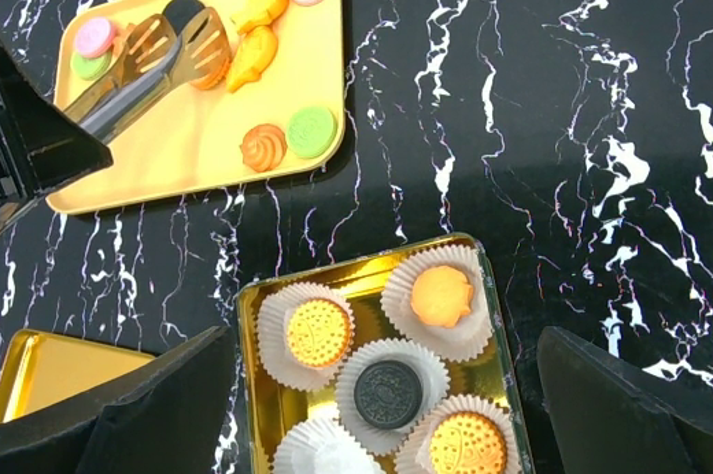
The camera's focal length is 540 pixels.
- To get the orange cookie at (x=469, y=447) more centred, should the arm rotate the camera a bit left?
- No.
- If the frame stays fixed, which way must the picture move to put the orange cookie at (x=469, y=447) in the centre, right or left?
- Left.
